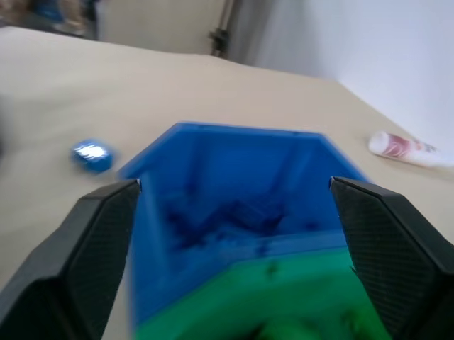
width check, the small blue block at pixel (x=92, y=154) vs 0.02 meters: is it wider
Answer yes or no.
yes
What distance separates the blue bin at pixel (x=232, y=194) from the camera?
about 0.261 meters
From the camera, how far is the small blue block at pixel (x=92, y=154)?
about 0.258 meters
